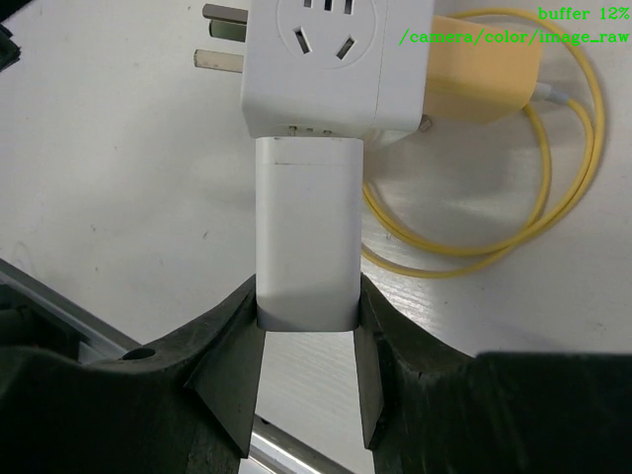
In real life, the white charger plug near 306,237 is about 0.056 metres long.
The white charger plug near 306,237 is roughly 0.031 metres across.
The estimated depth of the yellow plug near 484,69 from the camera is 0.137 metres.
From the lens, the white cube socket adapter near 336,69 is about 0.113 metres away.
